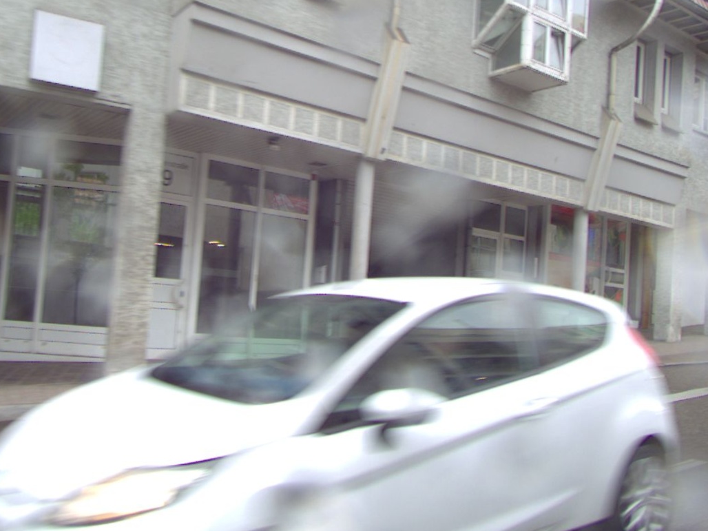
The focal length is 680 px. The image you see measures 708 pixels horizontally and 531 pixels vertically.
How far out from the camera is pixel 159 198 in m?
10.3

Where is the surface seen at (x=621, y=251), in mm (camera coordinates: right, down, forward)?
(6731, -370, 18625)

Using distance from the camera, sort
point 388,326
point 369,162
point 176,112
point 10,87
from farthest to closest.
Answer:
point 369,162 > point 176,112 > point 10,87 > point 388,326

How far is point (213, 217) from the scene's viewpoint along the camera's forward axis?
15579 millimetres

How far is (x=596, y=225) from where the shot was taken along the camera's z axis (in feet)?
58.5

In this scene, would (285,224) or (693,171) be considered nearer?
(285,224)

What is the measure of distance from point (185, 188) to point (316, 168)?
2494 millimetres

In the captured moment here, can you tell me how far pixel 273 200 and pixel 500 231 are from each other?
17.0 ft

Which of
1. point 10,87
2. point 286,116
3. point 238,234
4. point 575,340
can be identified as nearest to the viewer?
point 575,340

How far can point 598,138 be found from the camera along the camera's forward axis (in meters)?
13.5

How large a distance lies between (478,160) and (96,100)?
6.53 m

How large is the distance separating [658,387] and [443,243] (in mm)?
10554

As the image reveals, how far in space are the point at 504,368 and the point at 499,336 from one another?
189 millimetres

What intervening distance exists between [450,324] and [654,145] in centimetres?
1323

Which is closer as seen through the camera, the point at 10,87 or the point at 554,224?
the point at 10,87

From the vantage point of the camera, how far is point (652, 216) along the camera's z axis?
1545 centimetres

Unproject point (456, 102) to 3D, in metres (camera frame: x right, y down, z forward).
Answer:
(1.59, -2.52, 11.21)

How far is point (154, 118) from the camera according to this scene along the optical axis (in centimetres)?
834

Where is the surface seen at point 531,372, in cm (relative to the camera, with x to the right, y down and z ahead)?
(94, 56, 388)

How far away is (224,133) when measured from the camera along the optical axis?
9677 mm

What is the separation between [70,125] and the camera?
9.68 m

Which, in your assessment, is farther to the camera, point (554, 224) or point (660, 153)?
point (554, 224)

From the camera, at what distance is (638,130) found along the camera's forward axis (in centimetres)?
1448
